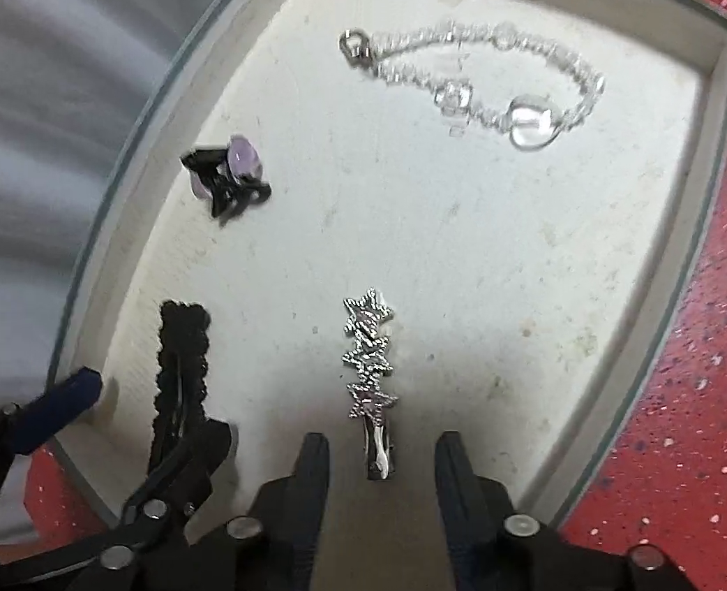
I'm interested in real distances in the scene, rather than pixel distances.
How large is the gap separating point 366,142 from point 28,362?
0.475 meters

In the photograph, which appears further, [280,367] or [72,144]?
[72,144]

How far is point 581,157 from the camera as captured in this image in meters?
0.129

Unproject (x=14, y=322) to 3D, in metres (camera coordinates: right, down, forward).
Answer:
(-0.405, 0.018, 0.376)

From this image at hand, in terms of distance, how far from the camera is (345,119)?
16.0 cm

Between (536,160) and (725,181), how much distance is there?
7.6cm

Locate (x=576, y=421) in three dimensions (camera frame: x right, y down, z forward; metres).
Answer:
(0.067, 0.039, 0.119)

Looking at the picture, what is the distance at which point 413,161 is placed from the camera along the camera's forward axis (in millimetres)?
148

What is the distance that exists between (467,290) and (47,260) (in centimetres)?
49.4

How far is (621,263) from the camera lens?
121mm

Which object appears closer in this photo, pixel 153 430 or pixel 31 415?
pixel 31 415

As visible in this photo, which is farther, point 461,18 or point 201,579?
point 461,18

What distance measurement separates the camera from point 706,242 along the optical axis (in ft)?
0.372

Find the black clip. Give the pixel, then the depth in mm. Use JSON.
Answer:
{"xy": [180, 365], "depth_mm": 168}

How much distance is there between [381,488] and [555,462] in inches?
2.35

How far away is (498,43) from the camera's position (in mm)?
143

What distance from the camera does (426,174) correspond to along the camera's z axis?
0.146m

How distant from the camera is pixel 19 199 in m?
0.314
